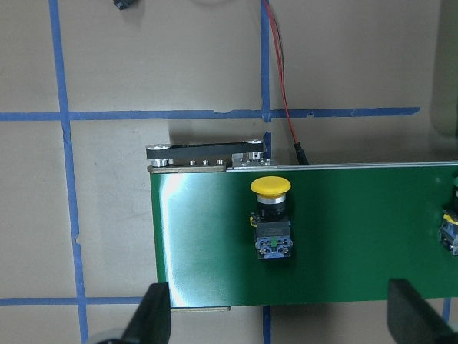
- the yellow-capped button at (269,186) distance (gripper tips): 19.7 cm
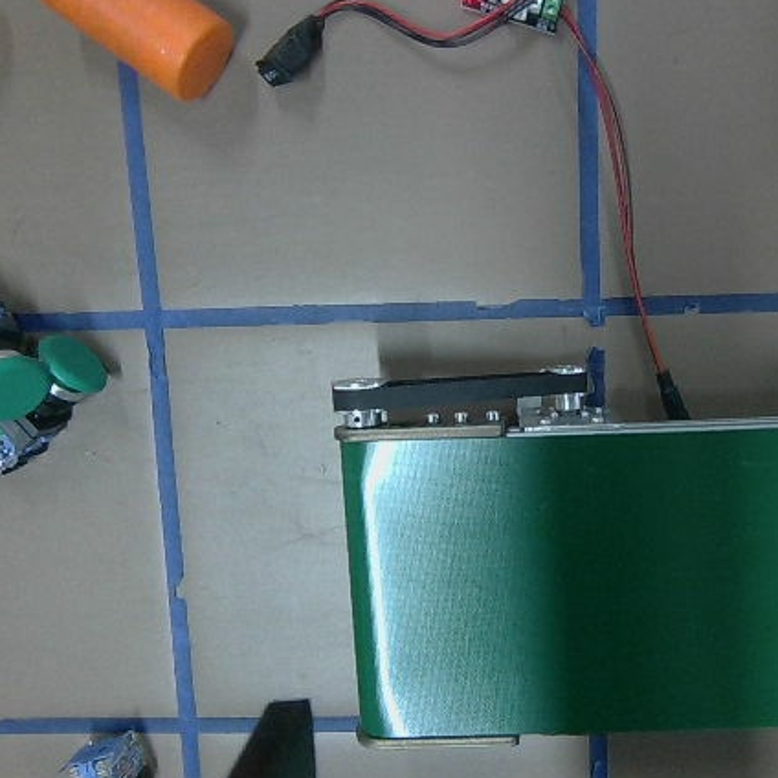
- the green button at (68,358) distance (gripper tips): 38.4 cm
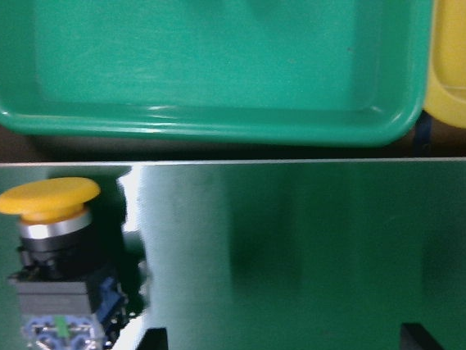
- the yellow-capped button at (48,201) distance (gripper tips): 11.0 cm
